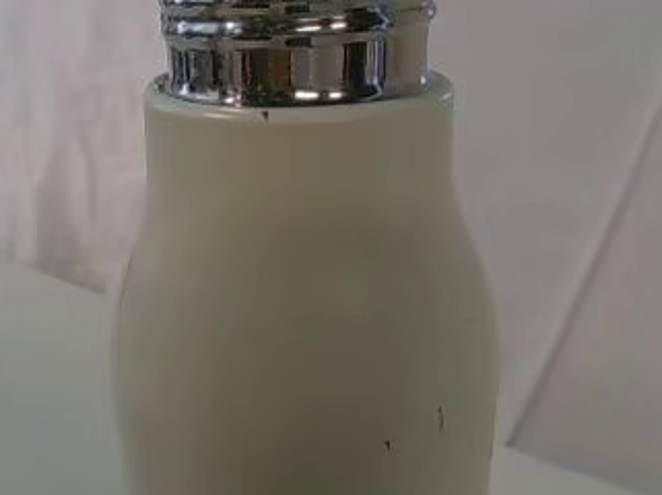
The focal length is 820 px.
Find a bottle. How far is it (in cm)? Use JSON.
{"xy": [306, 347], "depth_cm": 11.8}
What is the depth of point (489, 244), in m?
0.52
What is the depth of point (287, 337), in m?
0.12
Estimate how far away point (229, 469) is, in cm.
12.8
